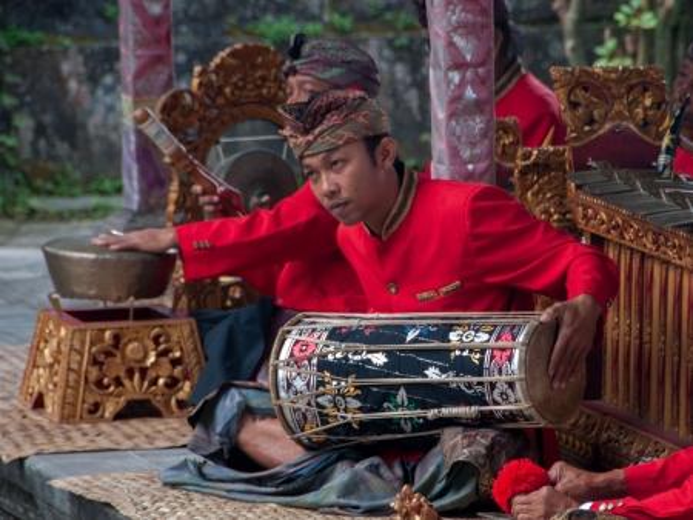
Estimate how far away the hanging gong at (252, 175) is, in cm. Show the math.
Opposite edges: (237, 153), (279, 201)
Physical size ≈ 25.2 cm
Apparent size = √((279 − 237)² + (201 − 153)²) = 64 px
Focal length ≈ 3710 px
Distance = focal length × physical size / apparent size = 3710 × 25.2 / 64 = 1460.8 cm
